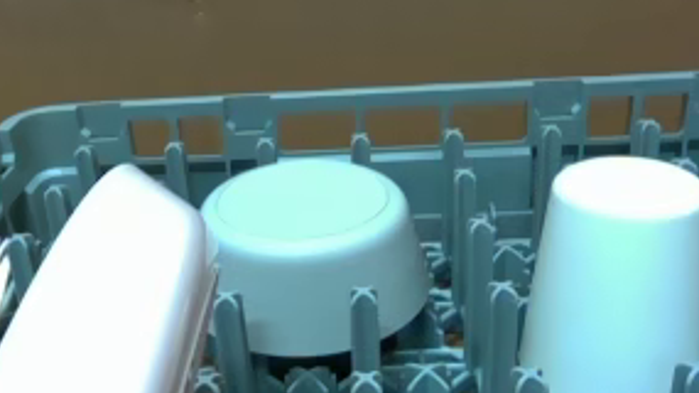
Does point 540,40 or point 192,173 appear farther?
point 540,40

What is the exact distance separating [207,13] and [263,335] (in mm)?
326

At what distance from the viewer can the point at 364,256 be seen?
34.4 cm

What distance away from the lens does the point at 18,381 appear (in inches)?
3.80

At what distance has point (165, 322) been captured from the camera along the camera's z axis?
0.12m

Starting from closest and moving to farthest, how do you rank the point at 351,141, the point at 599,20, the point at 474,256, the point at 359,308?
the point at 359,308, the point at 474,256, the point at 351,141, the point at 599,20

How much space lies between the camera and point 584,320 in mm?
310

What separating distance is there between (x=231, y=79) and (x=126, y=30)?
0.09m

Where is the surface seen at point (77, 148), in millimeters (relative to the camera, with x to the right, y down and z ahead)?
(-176, -31, 501)

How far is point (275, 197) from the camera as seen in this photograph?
372 mm

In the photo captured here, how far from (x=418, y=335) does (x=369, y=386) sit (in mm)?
118

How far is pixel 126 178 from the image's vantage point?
13.7 cm

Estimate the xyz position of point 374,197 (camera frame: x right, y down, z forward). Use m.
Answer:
(0.011, 0.001, 0.367)

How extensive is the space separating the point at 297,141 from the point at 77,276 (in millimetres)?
410

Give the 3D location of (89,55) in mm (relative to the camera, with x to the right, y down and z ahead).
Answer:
(-202, -110, 606)

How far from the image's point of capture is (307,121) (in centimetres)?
51.7

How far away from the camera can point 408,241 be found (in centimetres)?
36.7

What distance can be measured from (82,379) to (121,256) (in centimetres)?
2.4

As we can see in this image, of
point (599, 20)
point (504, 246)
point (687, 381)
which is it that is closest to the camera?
point (687, 381)

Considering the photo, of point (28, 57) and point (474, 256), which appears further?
point (28, 57)

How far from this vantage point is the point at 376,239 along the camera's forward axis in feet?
1.14

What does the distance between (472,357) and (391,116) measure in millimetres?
180

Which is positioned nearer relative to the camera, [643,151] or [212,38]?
[643,151]
